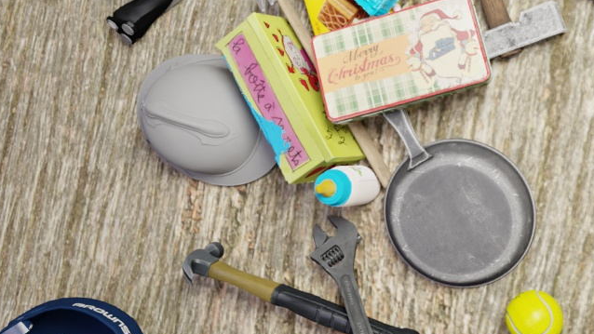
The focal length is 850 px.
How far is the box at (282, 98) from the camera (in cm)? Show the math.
Edges: (249, 15), (328, 168)
Real size ~ 22.8 cm
Size in the image = sqrt((328 - 249)**2 + (168 - 15)**2) = 172 px
Depth = focal length * real size / size in the image = 850 * 22.8 / 172 = 112.7 cm
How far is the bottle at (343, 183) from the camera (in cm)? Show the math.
Edges: (314, 188), (380, 184)
Real size ~ 8.3 cm
Size in the image = sqrt((380 - 314)**2 + (188 - 184)**2) = 66 px
Depth = focal length * real size / size in the image = 850 * 8.3 / 66 = 106.9 cm
